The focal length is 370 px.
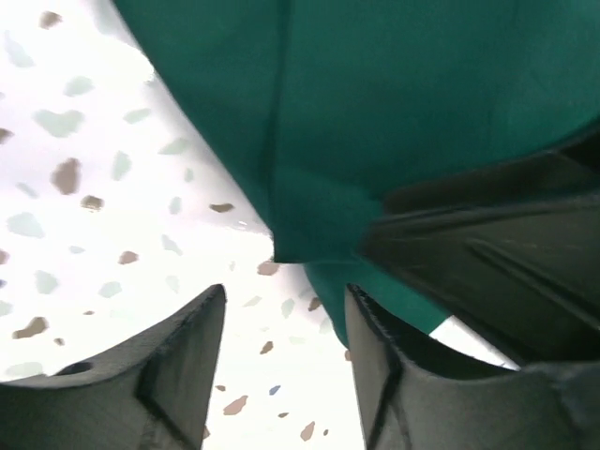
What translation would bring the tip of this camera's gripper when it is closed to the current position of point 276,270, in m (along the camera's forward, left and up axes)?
(0.110, 0.013, -0.005)

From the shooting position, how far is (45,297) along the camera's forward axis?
0.215 meters

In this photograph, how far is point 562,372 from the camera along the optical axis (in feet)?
0.113

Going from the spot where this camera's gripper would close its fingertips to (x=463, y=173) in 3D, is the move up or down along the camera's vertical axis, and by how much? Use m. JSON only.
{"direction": "up", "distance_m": 0.048}

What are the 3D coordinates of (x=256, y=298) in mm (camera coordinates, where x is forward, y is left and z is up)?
(259, 35, -50)

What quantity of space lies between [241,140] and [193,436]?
6.30 inches

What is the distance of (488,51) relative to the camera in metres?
0.237

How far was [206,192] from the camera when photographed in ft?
0.745

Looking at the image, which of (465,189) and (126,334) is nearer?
(465,189)

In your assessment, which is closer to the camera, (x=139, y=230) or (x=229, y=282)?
(x=139, y=230)

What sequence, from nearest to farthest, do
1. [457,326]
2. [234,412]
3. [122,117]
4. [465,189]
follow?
[465,189] → [122,117] → [234,412] → [457,326]

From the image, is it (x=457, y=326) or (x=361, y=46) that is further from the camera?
(x=457, y=326)

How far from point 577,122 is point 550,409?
302 mm

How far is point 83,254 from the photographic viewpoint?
21.5cm

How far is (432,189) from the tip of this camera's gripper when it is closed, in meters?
0.079

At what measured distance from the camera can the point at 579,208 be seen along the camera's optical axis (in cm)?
9.6

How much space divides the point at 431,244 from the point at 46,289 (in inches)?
8.63

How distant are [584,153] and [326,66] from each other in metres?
0.138

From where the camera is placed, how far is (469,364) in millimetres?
70

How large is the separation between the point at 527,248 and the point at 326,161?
0.459 ft

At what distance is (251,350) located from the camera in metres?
0.271

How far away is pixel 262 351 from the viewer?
10.78 inches

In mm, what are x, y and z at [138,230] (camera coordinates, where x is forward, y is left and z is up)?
(221, 102, -1)

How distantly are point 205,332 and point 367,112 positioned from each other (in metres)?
0.168

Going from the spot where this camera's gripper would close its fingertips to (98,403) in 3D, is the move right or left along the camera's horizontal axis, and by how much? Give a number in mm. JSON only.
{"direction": "left", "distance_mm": 22}

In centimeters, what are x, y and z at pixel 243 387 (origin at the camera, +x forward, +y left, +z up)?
(27.8, 4.8, -12.2)

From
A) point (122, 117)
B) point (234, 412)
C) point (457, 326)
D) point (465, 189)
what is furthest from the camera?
point (457, 326)
